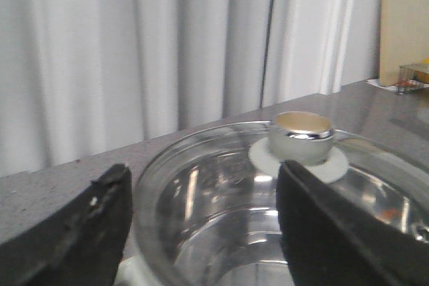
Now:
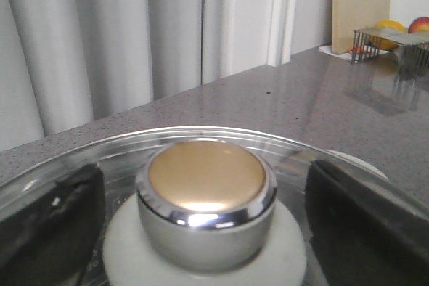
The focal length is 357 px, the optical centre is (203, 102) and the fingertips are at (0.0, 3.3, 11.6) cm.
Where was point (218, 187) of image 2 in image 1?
[307, 126]
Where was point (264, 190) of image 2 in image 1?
[328, 129]
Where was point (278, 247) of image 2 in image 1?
[334, 161]
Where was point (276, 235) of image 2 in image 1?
[333, 156]
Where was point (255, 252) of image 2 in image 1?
[323, 160]
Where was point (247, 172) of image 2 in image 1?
[320, 122]
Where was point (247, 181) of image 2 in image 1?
[320, 126]
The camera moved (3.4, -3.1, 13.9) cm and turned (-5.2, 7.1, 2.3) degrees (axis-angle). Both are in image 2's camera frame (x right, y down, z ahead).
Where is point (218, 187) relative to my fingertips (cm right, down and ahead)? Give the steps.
Match in image 1: (307, 126)
Lens distortion: small
Without the rotation = (307, 126) rotated by (5.2, -7.1, -2.3) degrees = (261, 90)
Parallax in y = 90 − 187 = -97 px
Pixels from centre = 90 − 102 = -12 px
Depth = (focal length × move down − pixels from centre × move ahead) ÷ parallax = (357 × (-3.1) − (-12) × 13.9) ÷ (-97) = (-1106.7 − (-166.8)) ÷ (-97) = -939.9 ÷ (-97) = 9.7 cm
Right of the camera = (x − centre x) × depth ÷ focal length = (218 − 203) × 9.7 ÷ 357 = 0.4 cm
Down from the camera = (y − centre y) × depth ÷ focal length = (187 − 102) × 9.7 ÷ 357 = 2.3 cm
Offset = (right, down, depth) − fingertips = (0.4, 2.3, 9.7) − (0.0, 3.3, 11.6) = (0.4, -1.0, -1.9) cm
Between the fingers? maybe
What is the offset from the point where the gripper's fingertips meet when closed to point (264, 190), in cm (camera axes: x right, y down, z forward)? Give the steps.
Match in image 1: (328, 129)
Lens distortion: small
Without the rotation = (328, 129) rotated by (5.2, -7.1, -2.3) degrees = (280, 92)
Parallax in y = 92 − 190 = -98 px
Pixels from centre = 92 − 102 = -10 px
Depth = (focal length × move down − pixels from centre × move ahead) ÷ parallax = (357 × (-3.1) − (-10) × 13.9) ÷ (-98) = (-1106.7 − (-139)) ÷ (-98) = -967.7 ÷ (-98) = 9.9 cm
Right of the camera = (x − centre x) × depth ÷ focal length = (264 − 203) × 9.9 ÷ 357 = 1.7 cm
Down from the camera = (y − centre y) × depth ÷ focal length = (190 − 102) × 9.9 ÷ 357 = 2.4 cm
Offset = (right, down, depth) − fingertips = (1.7, 2.4, 9.9) − (0.0, 3.3, 11.6) = (1.7, -0.9, -1.7) cm
Between the fingers? maybe
